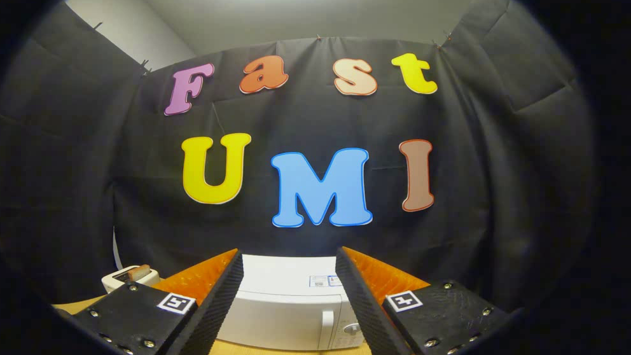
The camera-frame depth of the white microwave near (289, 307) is 0.325m.
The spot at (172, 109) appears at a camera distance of 0.763m.
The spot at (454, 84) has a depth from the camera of 0.745m.
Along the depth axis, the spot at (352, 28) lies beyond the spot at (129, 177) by 1.034m.
